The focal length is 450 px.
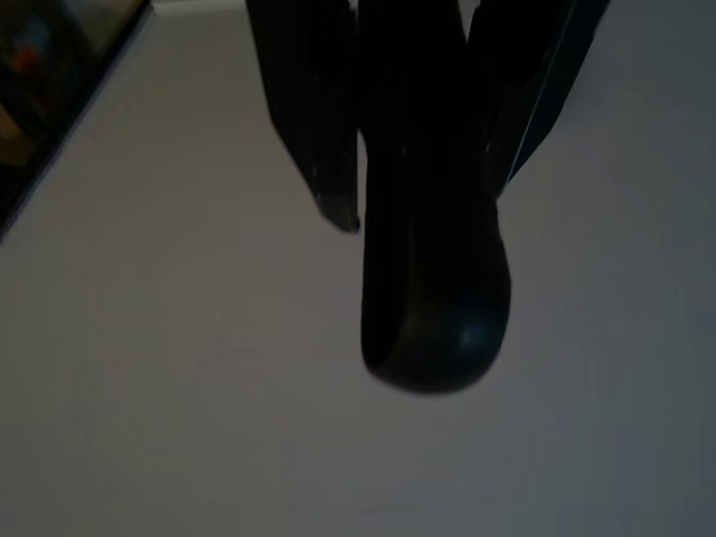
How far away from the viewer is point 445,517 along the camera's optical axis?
25.9 centimetres

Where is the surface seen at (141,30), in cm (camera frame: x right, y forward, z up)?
(-29.7, 59.7, 33.3)

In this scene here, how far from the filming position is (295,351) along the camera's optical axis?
321 mm

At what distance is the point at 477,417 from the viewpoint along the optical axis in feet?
0.948

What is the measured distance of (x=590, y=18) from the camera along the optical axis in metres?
0.061

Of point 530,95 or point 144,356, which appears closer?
point 530,95

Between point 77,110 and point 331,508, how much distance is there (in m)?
0.506

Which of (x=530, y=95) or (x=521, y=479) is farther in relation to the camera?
(x=521, y=479)

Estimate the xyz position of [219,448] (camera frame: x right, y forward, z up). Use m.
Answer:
(-0.092, 0.288, -0.112)

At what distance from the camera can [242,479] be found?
277 millimetres

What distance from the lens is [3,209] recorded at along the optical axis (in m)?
0.417

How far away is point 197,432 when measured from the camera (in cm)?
29.4

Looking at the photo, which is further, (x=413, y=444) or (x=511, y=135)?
(x=413, y=444)

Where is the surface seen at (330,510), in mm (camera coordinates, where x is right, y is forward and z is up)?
(-18, 264, -140)

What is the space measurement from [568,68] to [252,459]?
0.281m

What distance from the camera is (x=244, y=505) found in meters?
0.268

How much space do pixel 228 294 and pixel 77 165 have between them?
248 millimetres

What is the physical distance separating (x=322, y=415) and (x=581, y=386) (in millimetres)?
174

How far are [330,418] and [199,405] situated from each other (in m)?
0.091

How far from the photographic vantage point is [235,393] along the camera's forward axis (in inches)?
12.12

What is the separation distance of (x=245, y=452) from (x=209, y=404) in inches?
1.70
